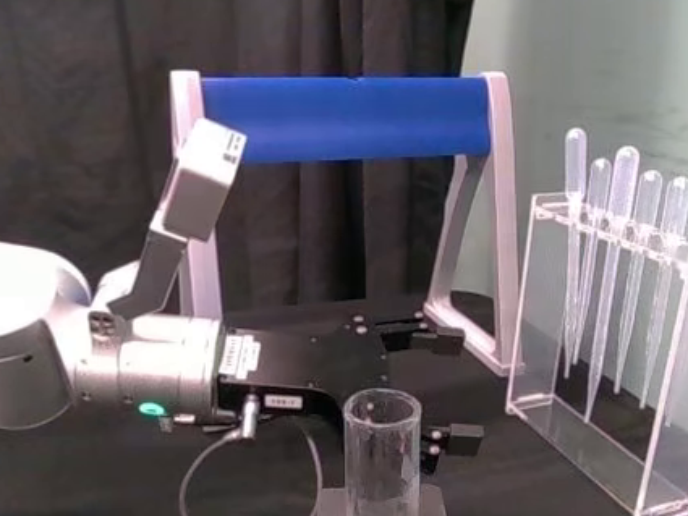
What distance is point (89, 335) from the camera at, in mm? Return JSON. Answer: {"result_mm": 348}
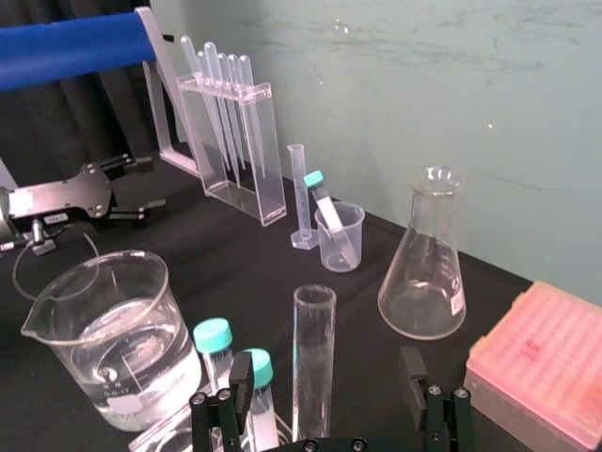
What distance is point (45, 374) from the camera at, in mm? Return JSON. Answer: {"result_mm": 366}
